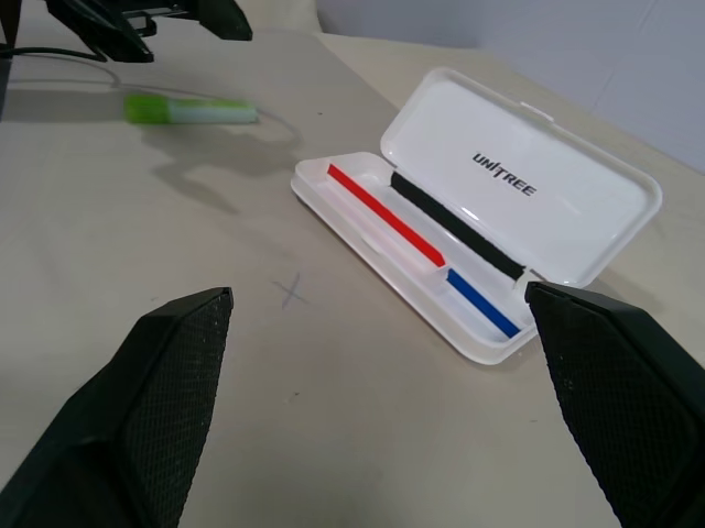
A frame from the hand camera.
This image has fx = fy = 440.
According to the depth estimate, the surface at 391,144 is 37.2 centimeters from the camera.
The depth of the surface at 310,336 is 25.1 centimeters.
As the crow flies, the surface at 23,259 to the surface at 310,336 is 17.1 centimeters.
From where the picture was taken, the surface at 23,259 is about 24.8 centimeters away.
